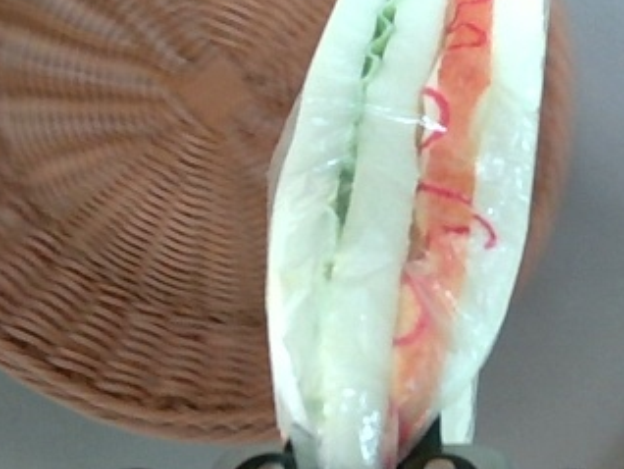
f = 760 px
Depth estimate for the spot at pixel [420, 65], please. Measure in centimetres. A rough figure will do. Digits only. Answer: 14
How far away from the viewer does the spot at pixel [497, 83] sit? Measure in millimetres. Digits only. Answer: 139
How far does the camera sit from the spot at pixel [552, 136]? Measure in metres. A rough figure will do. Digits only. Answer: 0.27
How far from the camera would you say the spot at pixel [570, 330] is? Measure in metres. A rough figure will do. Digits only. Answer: 0.36
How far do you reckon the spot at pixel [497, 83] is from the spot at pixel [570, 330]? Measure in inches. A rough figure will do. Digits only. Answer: 10
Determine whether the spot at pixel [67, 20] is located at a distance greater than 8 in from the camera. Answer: yes
